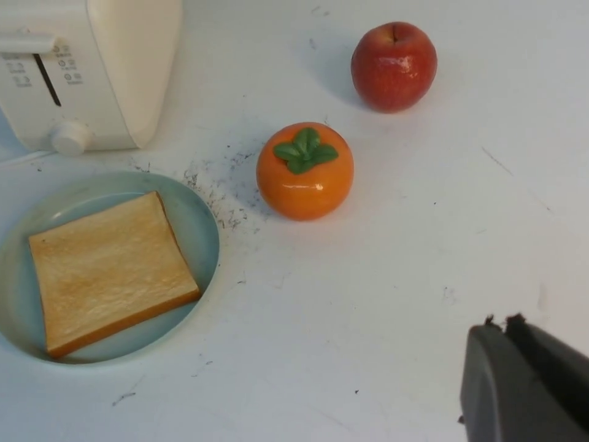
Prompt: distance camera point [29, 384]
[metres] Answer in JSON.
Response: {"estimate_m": 0.404}

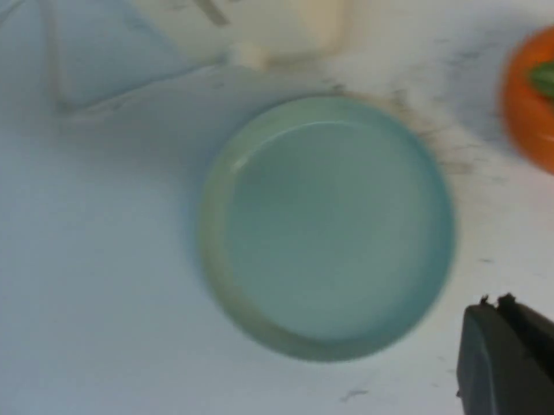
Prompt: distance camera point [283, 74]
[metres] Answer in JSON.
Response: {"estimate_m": 0.434}

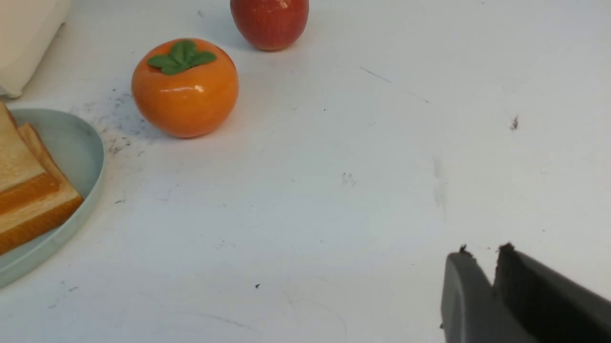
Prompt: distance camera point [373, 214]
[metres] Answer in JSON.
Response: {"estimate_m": 0.291}

